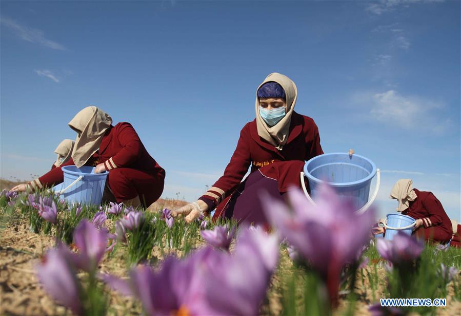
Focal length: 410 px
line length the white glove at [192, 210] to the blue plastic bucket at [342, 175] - 0.8 m.
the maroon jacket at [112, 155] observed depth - 2.7 m.
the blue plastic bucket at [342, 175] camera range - 2.0 m.
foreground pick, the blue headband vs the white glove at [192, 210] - The white glove.
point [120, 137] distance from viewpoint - 2.7 m.
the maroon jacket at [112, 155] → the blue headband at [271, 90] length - 1.2 m.
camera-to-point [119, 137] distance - 2.7 m.
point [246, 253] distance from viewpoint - 0.7 m.
